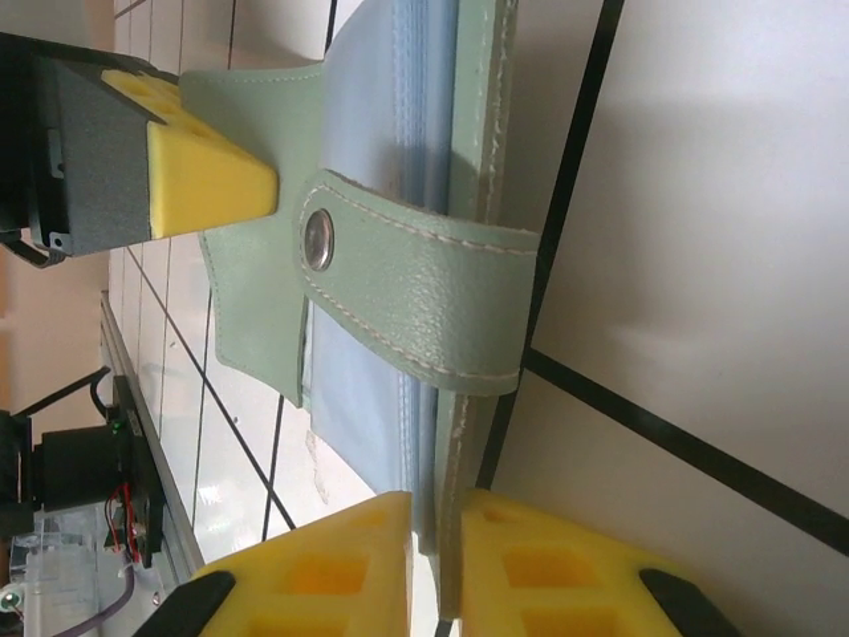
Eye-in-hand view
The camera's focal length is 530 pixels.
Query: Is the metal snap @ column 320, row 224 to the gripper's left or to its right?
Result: left
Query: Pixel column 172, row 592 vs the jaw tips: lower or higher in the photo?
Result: lower
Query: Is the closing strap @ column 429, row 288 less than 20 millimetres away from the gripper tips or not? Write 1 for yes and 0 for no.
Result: 0
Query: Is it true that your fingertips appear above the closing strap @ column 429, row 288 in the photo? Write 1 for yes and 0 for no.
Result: 0
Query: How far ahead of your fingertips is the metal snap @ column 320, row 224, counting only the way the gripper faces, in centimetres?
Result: 1.4 centimetres
